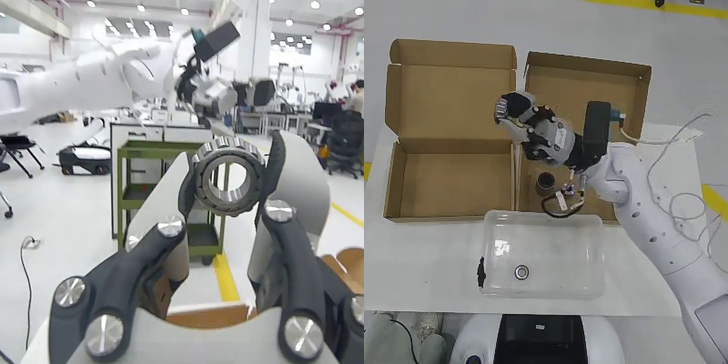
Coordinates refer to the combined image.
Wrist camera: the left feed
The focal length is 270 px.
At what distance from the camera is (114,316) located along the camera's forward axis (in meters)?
0.067

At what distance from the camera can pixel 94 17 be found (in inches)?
230.68

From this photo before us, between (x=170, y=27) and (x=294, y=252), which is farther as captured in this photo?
(x=170, y=27)

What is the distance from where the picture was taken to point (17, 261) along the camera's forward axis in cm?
173.2

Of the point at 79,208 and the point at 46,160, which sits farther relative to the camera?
the point at 46,160

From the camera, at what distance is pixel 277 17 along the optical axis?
17.786ft

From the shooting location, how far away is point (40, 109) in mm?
510

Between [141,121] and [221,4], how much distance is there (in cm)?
507.6

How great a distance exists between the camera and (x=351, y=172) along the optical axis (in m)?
3.304

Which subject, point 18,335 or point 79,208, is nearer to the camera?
point 18,335

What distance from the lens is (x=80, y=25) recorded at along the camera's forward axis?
5906 mm

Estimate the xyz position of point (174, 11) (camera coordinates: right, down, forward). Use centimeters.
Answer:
(-23.5, -395.8, 577.8)

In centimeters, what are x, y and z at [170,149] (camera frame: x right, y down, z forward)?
(-6.6, -17.9, 146.2)

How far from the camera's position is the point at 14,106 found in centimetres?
49.8

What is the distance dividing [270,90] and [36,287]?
1.601 m

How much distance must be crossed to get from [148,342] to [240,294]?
1.523m

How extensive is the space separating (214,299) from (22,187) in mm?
2360
